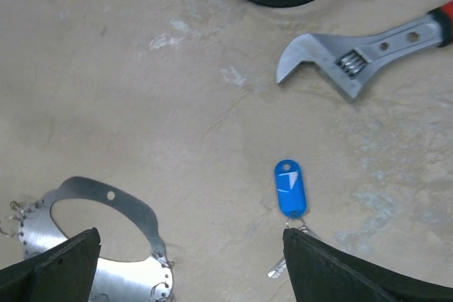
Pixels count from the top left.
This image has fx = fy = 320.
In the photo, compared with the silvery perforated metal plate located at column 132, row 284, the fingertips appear higher.
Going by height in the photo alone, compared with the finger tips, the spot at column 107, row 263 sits lower.
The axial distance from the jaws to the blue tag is 9.5 centimetres.
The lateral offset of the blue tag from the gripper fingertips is 8.0 centimetres to the right.
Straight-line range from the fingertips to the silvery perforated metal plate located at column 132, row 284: 18.1 centimetres.
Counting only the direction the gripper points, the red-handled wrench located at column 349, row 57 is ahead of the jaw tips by 15.3 centimetres.
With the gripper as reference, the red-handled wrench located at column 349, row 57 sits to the right.
